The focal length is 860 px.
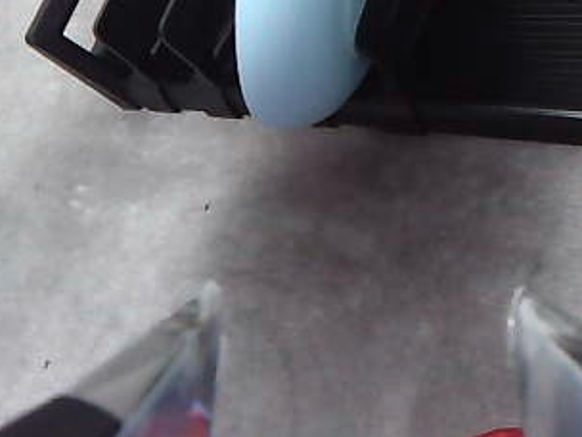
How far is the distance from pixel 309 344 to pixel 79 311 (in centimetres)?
15.7

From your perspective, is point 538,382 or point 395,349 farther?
point 395,349

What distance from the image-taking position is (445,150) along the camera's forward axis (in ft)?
1.318

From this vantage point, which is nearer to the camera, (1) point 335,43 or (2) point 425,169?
(1) point 335,43

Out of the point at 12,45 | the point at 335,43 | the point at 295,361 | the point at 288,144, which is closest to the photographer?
the point at 335,43

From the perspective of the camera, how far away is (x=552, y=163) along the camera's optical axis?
14.48 inches

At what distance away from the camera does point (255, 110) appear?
0.336 m

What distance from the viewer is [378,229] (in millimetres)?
406

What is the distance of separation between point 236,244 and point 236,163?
49mm

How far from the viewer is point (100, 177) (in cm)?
53.4

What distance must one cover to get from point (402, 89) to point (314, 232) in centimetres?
8.6

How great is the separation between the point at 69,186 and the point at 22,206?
0.132 ft

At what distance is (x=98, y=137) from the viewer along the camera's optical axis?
1.809ft

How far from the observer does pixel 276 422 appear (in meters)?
0.394

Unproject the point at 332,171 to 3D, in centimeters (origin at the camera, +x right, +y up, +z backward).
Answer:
(2.1, 2.4, -43.4)

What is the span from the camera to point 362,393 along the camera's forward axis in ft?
1.236

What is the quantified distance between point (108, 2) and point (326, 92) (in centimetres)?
17.1

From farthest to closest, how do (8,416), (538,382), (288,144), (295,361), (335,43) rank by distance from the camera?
(8,416)
(288,144)
(295,361)
(335,43)
(538,382)

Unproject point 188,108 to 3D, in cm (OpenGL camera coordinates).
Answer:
(-6.0, 6.5, -50.9)

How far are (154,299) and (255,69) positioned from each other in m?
0.195

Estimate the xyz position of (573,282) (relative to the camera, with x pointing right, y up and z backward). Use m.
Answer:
(0.114, -0.026, -0.343)

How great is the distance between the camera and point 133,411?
100 millimetres

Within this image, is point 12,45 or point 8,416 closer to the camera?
point 8,416
